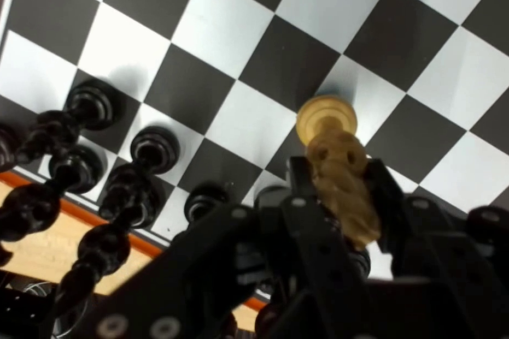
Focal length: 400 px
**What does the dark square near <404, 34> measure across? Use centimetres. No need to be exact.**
I'd put it at 4cm.

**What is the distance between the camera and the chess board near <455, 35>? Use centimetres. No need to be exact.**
It's about 19cm away.

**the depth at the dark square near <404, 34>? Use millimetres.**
193mm, roughly.

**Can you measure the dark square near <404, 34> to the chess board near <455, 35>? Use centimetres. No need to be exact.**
Looks like 2cm.

